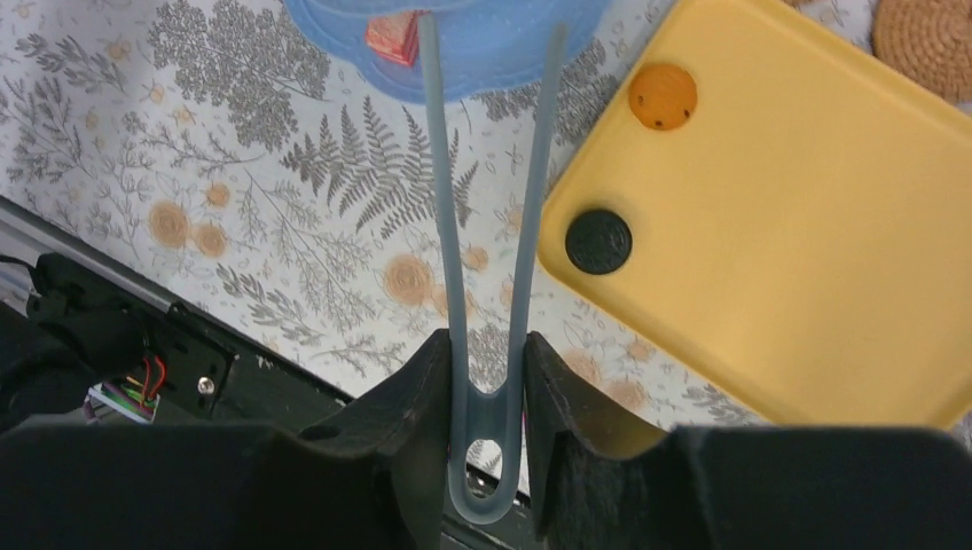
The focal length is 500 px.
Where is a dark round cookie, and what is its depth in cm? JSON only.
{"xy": [598, 232], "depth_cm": 34.1}
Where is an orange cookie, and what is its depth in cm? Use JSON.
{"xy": [663, 94], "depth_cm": 32.3}
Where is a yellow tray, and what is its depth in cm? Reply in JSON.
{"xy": [791, 203], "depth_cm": 32.7}
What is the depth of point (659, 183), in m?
0.34
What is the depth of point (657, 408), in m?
0.37
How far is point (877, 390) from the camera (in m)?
0.34
